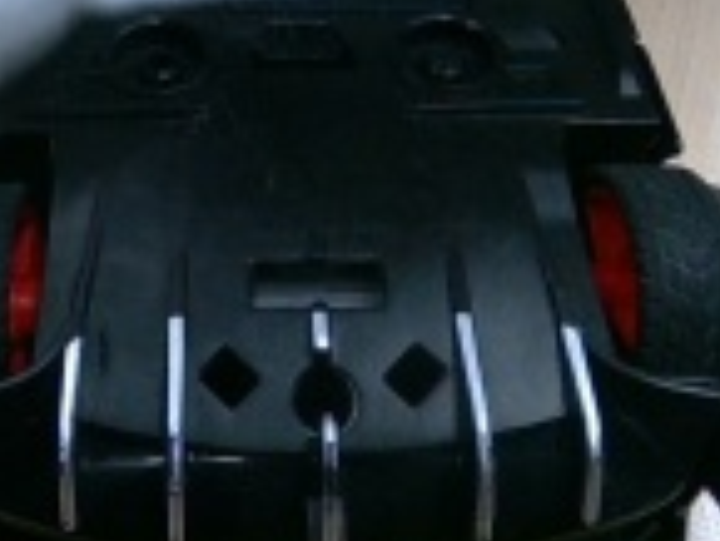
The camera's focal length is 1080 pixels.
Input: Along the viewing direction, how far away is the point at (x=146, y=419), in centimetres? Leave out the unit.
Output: 7.1
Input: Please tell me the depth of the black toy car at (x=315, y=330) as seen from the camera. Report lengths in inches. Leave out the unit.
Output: 2.9
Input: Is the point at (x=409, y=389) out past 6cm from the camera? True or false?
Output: true
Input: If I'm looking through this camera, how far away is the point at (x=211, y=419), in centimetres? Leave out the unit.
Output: 7.1
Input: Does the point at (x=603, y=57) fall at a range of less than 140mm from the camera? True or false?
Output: true
